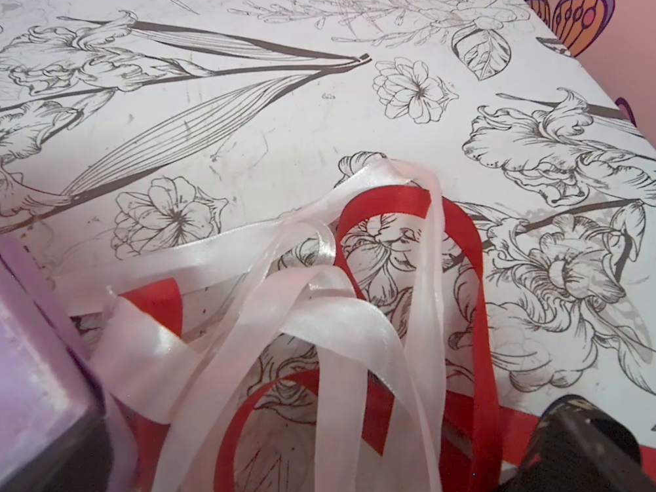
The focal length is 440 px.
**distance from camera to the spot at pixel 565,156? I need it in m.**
Around 0.265m.

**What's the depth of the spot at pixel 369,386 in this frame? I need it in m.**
Around 0.175m.

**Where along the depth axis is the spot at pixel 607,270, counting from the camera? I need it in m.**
Around 0.223m.

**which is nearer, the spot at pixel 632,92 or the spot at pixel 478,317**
The spot at pixel 478,317.

